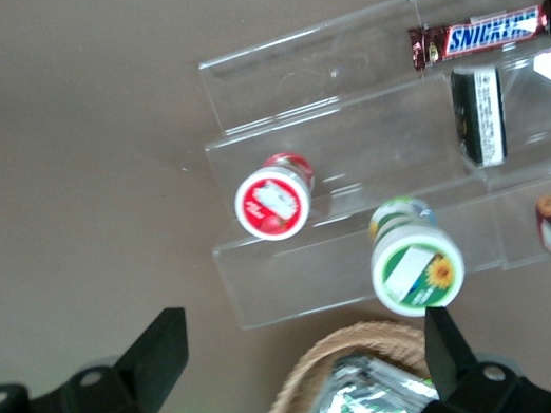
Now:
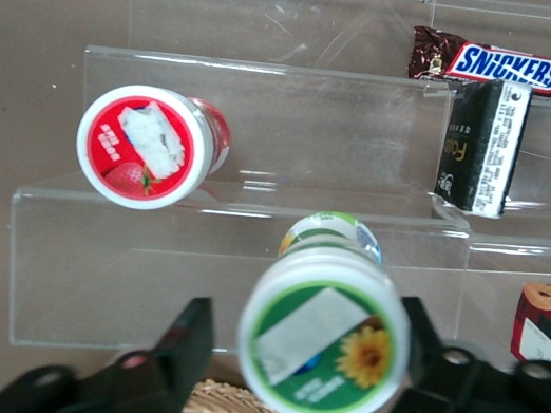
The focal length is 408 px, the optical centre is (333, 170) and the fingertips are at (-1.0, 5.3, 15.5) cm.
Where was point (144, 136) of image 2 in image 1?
[270, 200]
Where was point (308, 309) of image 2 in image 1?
[404, 261]
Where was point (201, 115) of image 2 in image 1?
[294, 175]
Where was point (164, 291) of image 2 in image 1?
[314, 276]
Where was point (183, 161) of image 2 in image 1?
[296, 205]
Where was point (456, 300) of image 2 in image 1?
[493, 225]
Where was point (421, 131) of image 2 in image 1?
[436, 110]
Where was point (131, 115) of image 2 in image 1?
[259, 191]
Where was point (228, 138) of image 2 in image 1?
[310, 169]
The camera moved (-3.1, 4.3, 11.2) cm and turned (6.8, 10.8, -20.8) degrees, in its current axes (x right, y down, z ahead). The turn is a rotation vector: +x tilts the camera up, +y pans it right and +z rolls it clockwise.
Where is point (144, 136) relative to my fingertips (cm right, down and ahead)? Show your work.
Match in image 1: (270, 200)
Lens distortion: small
With the camera's turn undone = (270, 200) rotated by (-6.8, -10.8, 20.8) degrees = (172, 211)
Shift in y = 211 - 136 = 75 px
Pixels from centre = 211 - 170 = 41 px
Depth = (focal length * move down - pixels from centre * move ahead) / shift = (408 * 4.3 - 41 * 11.2) / 75 = (1754.4 - 459.2) / 75 = 1295.2 / 75 = 17.3 cm
Right of the camera = (x - centre x) * depth / focal length = (144 - 333) * 17.3 / 408 = -8.0 cm
Down from the camera = (y - centre y) * depth / focal length = (136 - 170) * 17.3 / 408 = -1.4 cm
From the fingertips = (right, down, depth) - fingertips = (-8.0, -1.4, 17.3) - (-1.0, 5.3, 15.5) = (-7.0, -6.7, 1.8) cm
Between the fingers? no
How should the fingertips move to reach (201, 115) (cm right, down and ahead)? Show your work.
Match in image 1: (294, 175)
Lens distortion: small
With the camera's turn undone = (294, 175) rotated by (-6.8, -10.8, 20.8) degrees = (207, 195)
Shift in y = 195 - 115 = 80 px
Pixels from centre = 195 - 170 = 25 px
Depth = (focal length * move down - pixels from centre * move ahead) / shift = (408 * 4.3 - 25 * 11.2) / 80 = (1754.4 - 280) / 80 = 1474.4 / 80 = 18.4 cm
Right of the camera = (x - centre x) * depth / focal length = (201 - 333) * 18.4 / 408 = -6.0 cm
Down from the camera = (y - centre y) * depth / focal length = (115 - 170) * 18.4 / 408 = -2.5 cm
From the fingertips = (right, down, depth) - fingertips = (-6.0, -2.5, 18.4) - (-1.0, 5.3, 15.5) = (-5.0, -7.8, 2.9) cm
Between the fingers? no
